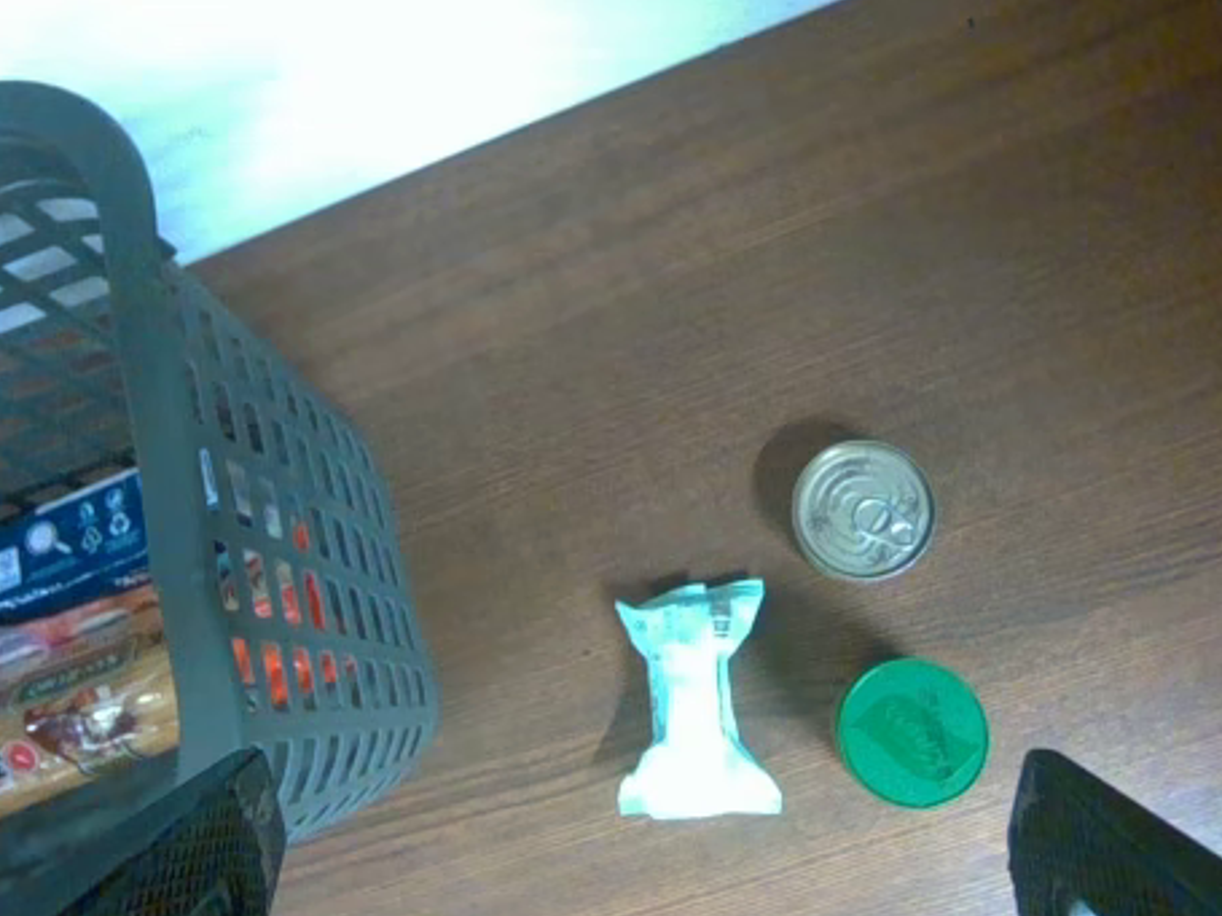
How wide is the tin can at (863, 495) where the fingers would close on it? 2.9 inches
